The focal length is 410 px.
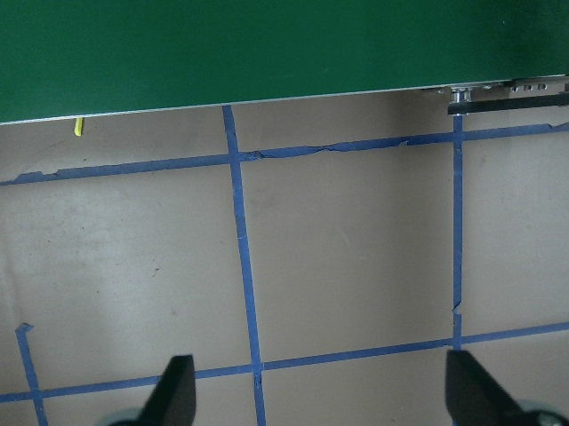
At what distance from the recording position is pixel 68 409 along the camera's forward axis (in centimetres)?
46.6

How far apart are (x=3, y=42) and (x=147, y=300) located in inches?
10.75

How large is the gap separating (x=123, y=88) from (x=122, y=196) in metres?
0.127

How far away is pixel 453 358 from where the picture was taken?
0.138 m

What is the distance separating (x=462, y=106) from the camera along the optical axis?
39.0cm

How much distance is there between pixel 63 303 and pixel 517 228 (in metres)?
0.513

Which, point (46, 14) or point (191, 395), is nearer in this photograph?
point (191, 395)

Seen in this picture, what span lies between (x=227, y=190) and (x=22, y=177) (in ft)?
0.669

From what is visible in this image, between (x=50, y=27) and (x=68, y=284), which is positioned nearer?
(x=50, y=27)

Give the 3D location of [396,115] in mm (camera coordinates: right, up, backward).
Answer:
(115, 102, -433)

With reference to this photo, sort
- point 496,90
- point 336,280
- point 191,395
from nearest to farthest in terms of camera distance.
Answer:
point 191,395
point 496,90
point 336,280

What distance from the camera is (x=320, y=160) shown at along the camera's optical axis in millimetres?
436

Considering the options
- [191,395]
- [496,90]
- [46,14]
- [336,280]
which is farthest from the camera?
[336,280]

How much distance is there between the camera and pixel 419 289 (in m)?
0.476

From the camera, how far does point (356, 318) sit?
1.561 feet

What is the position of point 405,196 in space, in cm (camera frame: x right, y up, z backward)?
(12.9, 1.7, -45.2)

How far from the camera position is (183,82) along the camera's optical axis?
0.342 m

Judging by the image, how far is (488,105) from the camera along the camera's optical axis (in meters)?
0.393

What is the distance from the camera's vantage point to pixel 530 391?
0.518 m

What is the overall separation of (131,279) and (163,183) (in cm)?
11.1

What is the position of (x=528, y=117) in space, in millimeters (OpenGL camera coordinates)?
(262, 104, -447)
